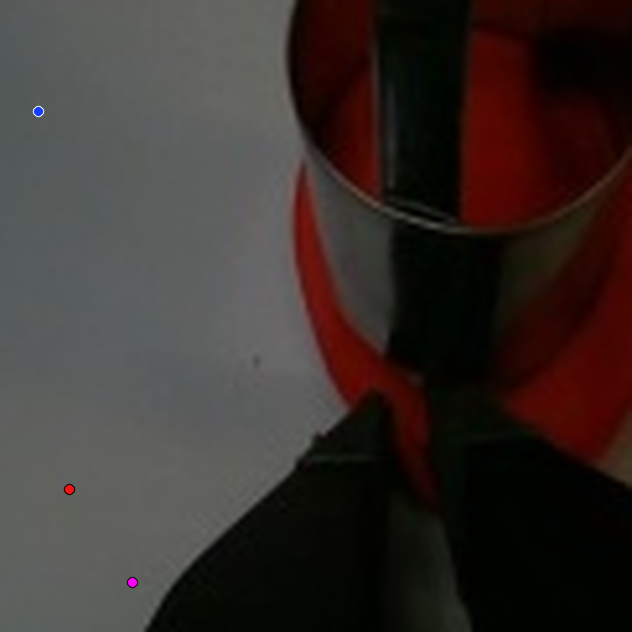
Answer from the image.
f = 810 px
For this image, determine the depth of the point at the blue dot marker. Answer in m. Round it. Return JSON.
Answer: {"result_m": 0.20}
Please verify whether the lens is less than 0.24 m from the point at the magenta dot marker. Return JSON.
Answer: {"result": true}
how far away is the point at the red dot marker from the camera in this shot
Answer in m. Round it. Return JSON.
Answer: {"result_m": 0.16}
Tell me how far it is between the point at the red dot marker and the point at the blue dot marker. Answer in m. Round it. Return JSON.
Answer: {"result_m": 0.08}
